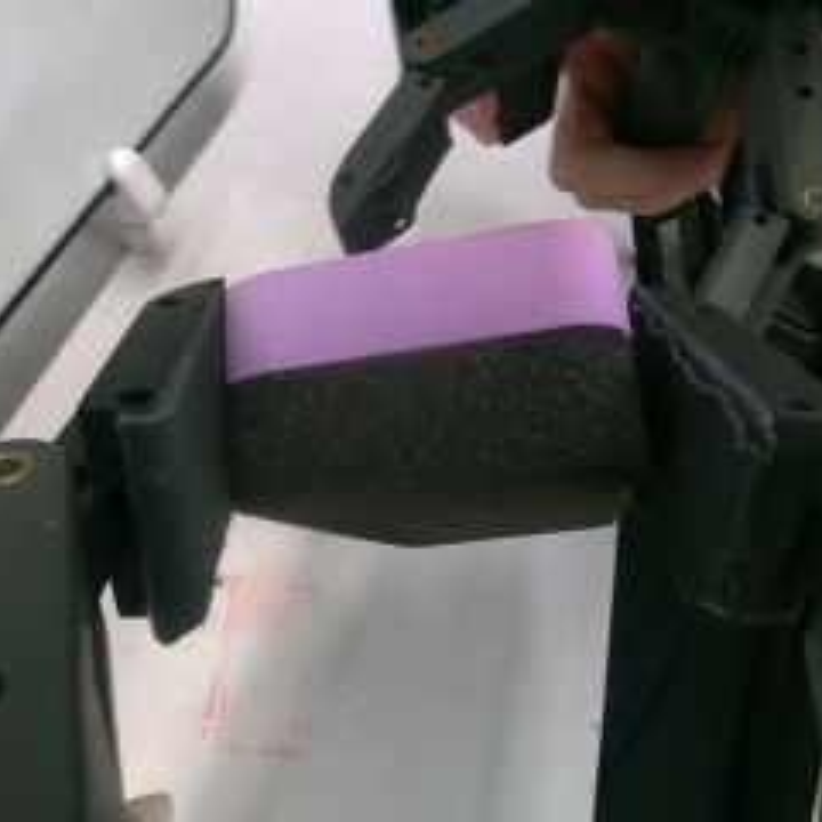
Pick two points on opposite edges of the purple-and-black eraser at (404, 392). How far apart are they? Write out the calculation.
Actual size ≈ 5.1 cm
Endpoints: (228, 412), (633, 368)
Apparent size = √((633 - 228)² + (412 - 368)²) = 407 px
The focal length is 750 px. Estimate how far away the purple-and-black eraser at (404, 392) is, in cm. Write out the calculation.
Distance = focal length × actual size / apparent size = 750 × 5.1 / 407 = 9.4 cm
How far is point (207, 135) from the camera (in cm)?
29.3
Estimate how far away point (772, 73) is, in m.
0.15
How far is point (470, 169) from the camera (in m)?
0.34
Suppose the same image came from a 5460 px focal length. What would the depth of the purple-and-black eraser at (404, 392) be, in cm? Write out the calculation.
Distance = focal length × actual size / apparent size = 5460 × 5.1 / 407 = 68.4 cm
